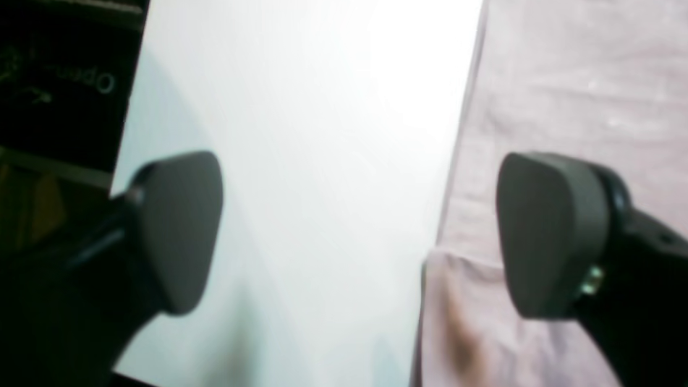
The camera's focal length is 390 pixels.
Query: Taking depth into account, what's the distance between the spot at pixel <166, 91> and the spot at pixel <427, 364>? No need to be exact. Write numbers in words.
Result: Twenty-two centimetres
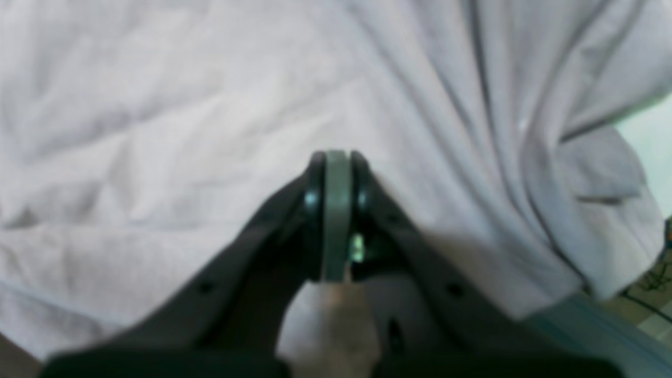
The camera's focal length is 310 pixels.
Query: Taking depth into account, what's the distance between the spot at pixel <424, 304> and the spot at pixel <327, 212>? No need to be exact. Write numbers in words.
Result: Four centimetres
